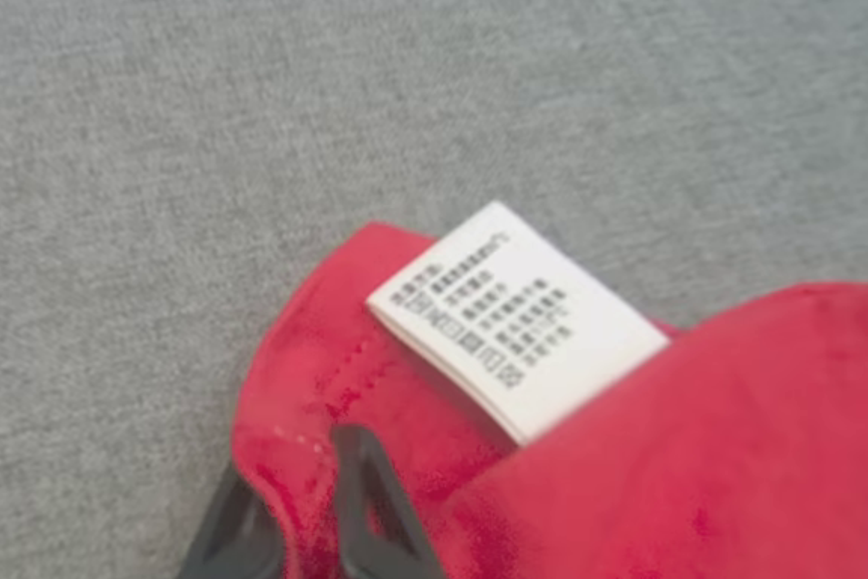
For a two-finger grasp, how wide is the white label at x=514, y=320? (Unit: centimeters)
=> 3.1 cm
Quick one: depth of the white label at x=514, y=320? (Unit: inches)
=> 4.1 in
